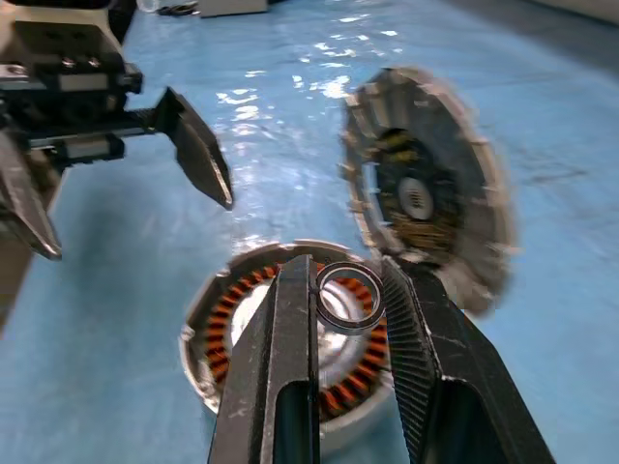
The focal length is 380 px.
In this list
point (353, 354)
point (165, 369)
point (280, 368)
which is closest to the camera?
point (280, 368)

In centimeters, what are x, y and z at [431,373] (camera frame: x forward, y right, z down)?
(6.2, 2.1, 2.3)

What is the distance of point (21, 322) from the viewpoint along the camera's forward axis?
0.20 meters

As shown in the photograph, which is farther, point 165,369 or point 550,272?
point 550,272

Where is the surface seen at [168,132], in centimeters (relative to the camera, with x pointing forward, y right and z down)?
(20.6, -7.4, -5.4)

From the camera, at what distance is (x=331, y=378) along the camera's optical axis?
0.15 metres

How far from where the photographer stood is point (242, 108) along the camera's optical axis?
396mm

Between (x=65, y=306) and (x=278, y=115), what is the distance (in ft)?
0.85

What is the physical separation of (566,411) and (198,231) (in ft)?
0.72

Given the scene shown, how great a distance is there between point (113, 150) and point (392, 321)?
0.594 ft

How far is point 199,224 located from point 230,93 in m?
0.23

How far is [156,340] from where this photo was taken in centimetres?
19.0

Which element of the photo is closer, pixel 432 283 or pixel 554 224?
pixel 432 283

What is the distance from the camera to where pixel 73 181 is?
29.6cm

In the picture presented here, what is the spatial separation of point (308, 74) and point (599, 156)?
31.5cm

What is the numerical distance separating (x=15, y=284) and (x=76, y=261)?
1.30 inches

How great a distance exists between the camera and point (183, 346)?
171 millimetres

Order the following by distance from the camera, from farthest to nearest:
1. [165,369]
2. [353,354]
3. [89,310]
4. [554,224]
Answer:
1. [554,224]
2. [89,310]
3. [165,369]
4. [353,354]

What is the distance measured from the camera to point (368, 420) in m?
0.15

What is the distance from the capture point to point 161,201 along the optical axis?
276mm

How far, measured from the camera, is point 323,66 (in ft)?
1.61

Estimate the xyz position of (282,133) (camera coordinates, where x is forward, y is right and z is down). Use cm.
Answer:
(35.6, -2.1, -9.2)
